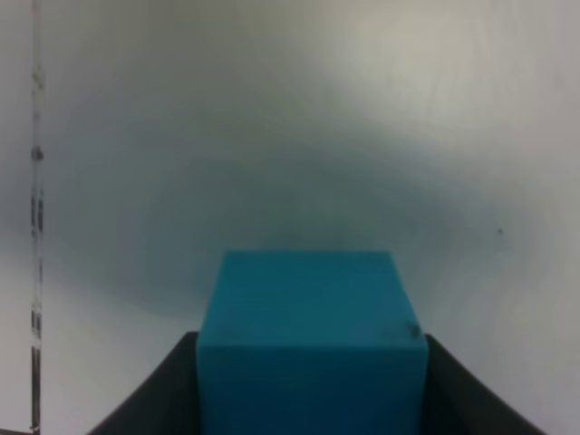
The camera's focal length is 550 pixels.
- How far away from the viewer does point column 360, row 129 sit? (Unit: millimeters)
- about 140 mm
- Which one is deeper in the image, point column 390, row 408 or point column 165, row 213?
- point column 165, row 213
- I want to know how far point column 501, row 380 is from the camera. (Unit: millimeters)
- about 171 mm
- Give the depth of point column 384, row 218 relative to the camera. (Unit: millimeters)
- about 150 mm
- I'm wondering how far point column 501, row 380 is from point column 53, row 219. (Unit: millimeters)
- about 140 mm
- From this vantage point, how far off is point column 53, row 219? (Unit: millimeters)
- about 150 mm
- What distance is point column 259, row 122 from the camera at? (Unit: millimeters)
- about 139 mm
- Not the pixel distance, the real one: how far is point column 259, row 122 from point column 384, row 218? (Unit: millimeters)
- about 43 mm
